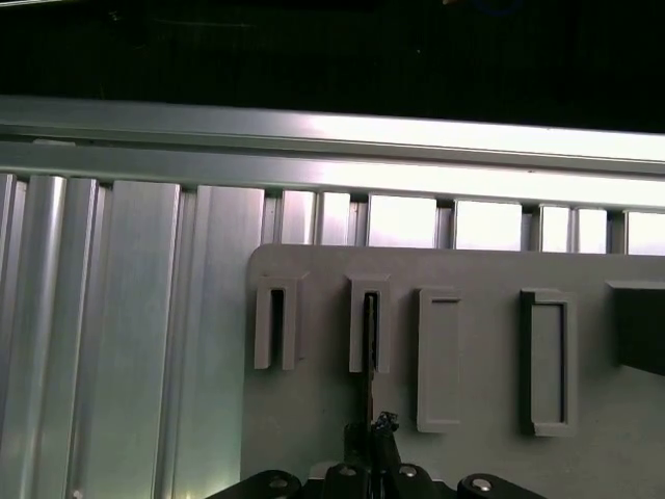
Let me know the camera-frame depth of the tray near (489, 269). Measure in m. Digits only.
0.180

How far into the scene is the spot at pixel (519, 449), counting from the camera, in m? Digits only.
0.177

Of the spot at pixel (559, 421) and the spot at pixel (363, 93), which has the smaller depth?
spot at pixel (559, 421)

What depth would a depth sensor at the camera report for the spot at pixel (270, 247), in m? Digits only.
0.182

